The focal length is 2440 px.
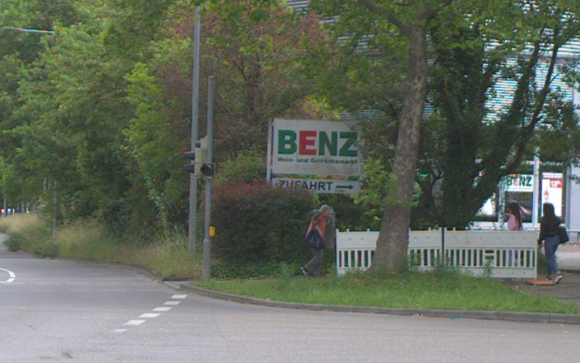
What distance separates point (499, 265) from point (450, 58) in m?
7.29

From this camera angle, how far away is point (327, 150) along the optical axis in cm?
5535

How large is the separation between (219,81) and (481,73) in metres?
6.74

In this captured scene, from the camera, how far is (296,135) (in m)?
55.4

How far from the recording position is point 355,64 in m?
53.1

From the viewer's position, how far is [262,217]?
53404mm

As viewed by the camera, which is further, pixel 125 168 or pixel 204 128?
pixel 125 168

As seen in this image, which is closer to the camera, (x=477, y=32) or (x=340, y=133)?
(x=477, y=32)

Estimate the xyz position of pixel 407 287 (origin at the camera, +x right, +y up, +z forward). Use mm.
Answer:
(2120, -1895, 44168)

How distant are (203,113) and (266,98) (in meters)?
1.73

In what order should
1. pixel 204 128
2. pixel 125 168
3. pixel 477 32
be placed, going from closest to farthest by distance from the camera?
pixel 477 32 < pixel 204 128 < pixel 125 168

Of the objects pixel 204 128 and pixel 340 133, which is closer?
pixel 340 133

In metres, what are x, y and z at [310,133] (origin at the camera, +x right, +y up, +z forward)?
(0.45, 1.07, 55.37)

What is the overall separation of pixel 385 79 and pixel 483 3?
2.57 m

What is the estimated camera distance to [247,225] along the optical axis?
53.5 metres

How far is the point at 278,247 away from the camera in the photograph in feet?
184

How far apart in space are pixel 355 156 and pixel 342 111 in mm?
3120

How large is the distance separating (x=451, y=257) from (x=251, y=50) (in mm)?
10811

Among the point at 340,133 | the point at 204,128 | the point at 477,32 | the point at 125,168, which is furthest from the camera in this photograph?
the point at 125,168

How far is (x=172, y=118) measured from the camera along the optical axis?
197ft

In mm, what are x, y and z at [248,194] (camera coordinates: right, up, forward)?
(-918, -281, 53625)

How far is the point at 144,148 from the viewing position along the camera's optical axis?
216ft

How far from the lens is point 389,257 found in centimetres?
4952
